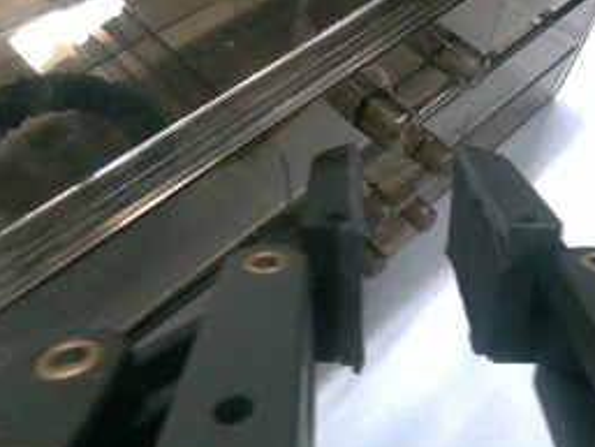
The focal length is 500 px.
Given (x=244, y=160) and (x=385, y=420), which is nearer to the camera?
(x=244, y=160)

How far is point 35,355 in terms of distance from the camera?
0.219 ft

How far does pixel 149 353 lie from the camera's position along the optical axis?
0.08 metres

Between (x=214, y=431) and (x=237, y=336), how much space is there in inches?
0.58

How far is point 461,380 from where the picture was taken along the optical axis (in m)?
0.16

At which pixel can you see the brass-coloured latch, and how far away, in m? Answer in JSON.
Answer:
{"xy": [403, 172], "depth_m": 0.137}

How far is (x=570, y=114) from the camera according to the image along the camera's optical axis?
21.4 centimetres

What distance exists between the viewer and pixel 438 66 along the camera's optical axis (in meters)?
0.12

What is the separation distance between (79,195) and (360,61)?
0.06m

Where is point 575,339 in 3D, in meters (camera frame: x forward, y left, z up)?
(0.066, -0.039, -0.016)

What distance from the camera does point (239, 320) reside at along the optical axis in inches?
2.72

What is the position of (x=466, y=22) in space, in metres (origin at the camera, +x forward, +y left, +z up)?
(0.115, -0.040, 0.048)

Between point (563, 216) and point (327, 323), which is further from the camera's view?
point (563, 216)

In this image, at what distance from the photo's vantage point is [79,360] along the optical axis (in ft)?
0.22

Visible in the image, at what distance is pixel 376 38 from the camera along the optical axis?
0.325ft

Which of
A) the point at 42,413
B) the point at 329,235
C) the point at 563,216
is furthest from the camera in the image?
the point at 563,216

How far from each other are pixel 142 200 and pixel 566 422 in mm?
76

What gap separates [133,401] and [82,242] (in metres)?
0.03
